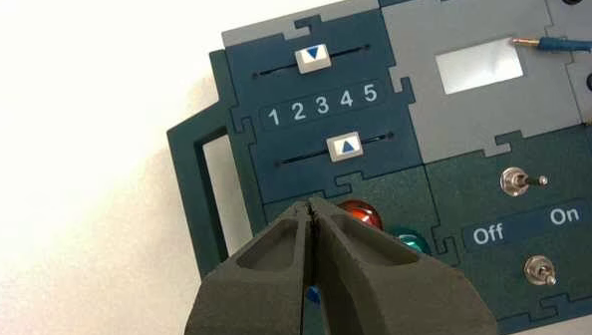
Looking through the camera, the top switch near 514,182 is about 0.261 metres away.
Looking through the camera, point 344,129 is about 0.262 metres away.
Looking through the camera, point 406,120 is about 0.262 metres away.
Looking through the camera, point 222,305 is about 0.075 metres away.
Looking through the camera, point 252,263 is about 0.093 metres away.
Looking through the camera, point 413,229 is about 0.262 metres away.
